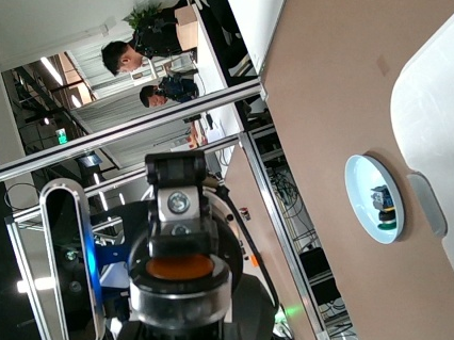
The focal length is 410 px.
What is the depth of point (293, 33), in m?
0.955
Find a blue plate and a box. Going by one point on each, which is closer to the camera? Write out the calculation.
Blue plate: pixel (366, 174), depth ≈ 81.0 cm
Box: pixel (185, 28), depth ≈ 217.5 cm
Compare the depths: 81.0 < 217.5
Closer: blue plate
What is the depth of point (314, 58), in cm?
88.9
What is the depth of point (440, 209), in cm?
36.2
